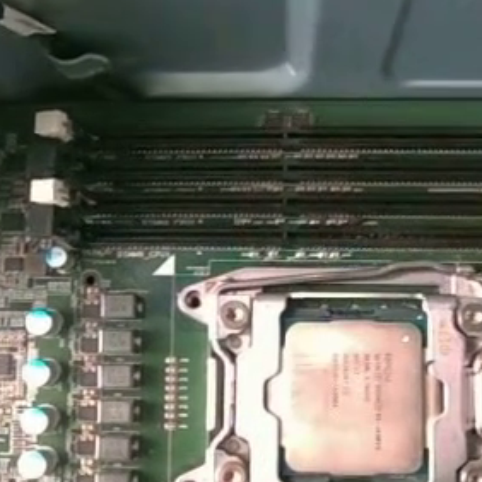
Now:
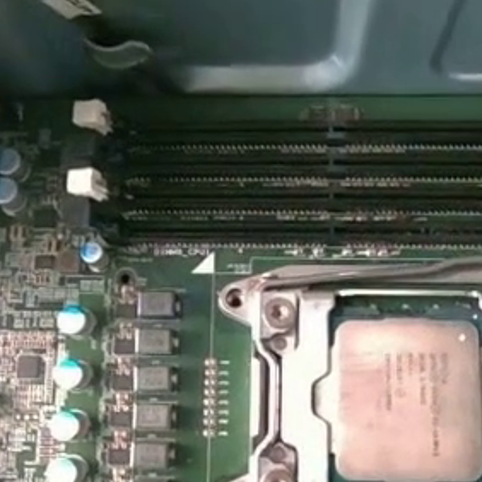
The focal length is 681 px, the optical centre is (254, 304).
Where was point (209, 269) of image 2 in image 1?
[169, 271]
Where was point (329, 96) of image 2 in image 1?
[285, 100]
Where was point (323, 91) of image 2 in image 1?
[280, 95]
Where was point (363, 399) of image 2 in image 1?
[311, 396]
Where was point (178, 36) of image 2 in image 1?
[134, 48]
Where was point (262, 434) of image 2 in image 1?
[218, 428]
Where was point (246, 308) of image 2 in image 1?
[204, 309]
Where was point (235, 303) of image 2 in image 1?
[193, 304]
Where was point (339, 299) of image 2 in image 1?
[291, 301]
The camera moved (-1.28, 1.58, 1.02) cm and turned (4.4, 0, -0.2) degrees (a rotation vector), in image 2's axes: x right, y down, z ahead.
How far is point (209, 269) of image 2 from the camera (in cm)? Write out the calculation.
In image 1: (169, 271)
Lens distortion: small
With the camera's turn undone = (169, 271) rotated by (-4.4, 0, 0.2) degrees = (169, 323)
Parallax in y = 323 − 269 = 54 px
Pixels from centre = 323 − 304 = 19 px
Depth = (focal length × move down − pixels from centre × move ahead) / parallax = (681 × 1.58 − 19 × 1.02) / 54 = (1075.98 − 19.38) / 54 = 1056.6 / 54 = 19.6 cm
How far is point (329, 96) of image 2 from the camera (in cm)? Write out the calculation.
In image 1: (285, 100)
Lens distortion: small
With the camera's turn undone = (285, 100) rotated by (-4.4, 0, 0.2) degrees = (285, 156)
Parallax in y = 156 − 96 = 60 px
Pixels from centre = 156 − 304 = -148 px
Depth = (focal length × move down − pixels from centre × move ahead) / parallax = (681 × 1.58 − (-148) × 1.02) / 60 = (1075.98 − (-150.96)) / 60 = 1226.94 / 60 = 20.4 cm
